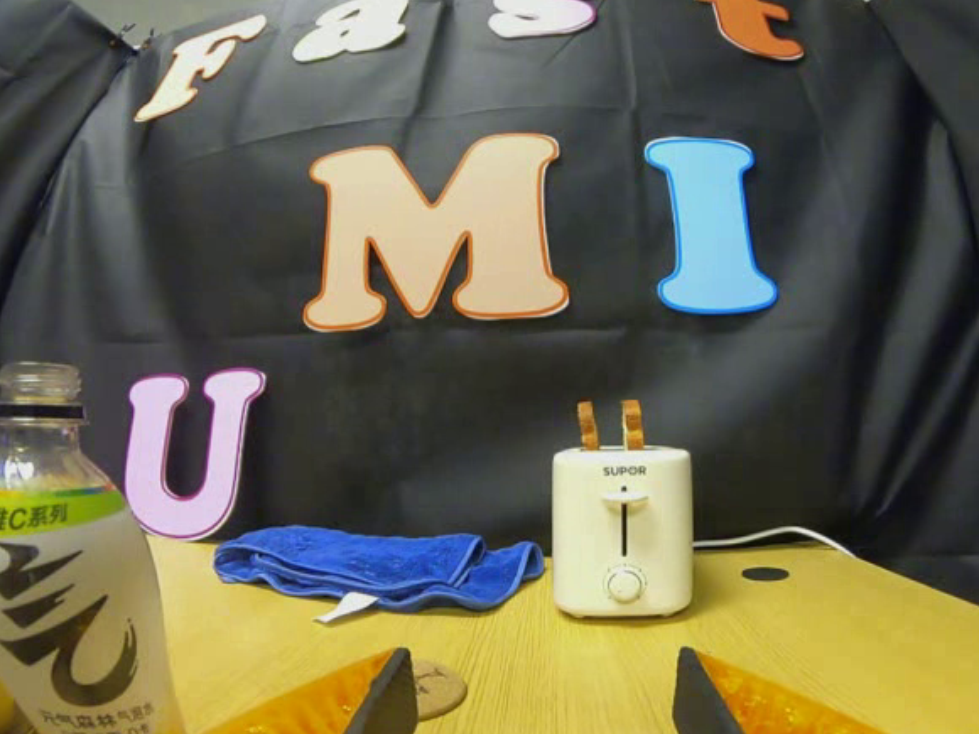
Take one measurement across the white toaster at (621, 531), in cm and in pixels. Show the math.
Actual size ~ 12.3 cm
Endpoints: (552, 531), (691, 531)
Size in the image = 691 - 552 = 139 px
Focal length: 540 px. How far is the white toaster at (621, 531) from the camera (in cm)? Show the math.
Depth = focal length * actual size / size in the image = 540 * 12.3 / 139 = 47.8 cm
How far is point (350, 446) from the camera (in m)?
0.767
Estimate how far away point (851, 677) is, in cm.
30.2
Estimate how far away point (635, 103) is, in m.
0.749
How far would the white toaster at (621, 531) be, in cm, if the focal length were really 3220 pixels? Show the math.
Depth = focal length * actual size / size in the image = 3220 * 12.3 / 139 = 284.9 cm
